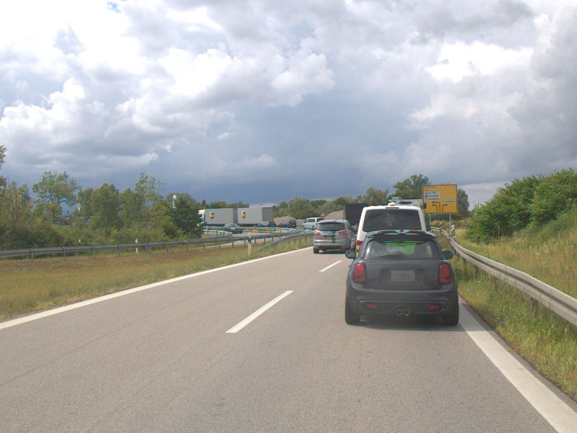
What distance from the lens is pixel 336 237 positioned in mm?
32109

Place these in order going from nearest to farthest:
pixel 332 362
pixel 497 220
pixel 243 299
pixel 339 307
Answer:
1. pixel 332 362
2. pixel 339 307
3. pixel 243 299
4. pixel 497 220

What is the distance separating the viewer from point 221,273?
2055 centimetres

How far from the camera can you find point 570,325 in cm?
886

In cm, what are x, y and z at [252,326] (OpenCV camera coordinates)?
(-54, 157, 1011)

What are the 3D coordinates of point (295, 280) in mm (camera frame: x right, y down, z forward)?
(197, 1641, 17963)

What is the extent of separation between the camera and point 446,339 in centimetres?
903

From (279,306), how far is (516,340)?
5024 mm

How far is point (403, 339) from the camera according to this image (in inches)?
352

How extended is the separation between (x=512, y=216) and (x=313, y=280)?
3933 cm

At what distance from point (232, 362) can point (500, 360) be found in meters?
3.14

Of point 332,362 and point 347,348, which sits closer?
point 332,362

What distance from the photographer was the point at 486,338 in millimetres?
8878

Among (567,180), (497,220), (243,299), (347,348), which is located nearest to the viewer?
(347,348)

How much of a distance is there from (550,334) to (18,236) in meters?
54.6

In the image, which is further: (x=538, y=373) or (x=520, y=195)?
(x=520, y=195)

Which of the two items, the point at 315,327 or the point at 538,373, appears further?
the point at 315,327

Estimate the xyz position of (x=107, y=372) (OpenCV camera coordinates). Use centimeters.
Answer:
(-187, 153, 703)

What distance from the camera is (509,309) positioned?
35.1 ft

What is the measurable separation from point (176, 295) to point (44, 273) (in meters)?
26.3

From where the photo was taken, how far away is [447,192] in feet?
256

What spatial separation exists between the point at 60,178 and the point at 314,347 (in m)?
68.2

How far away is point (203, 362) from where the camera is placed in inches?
293
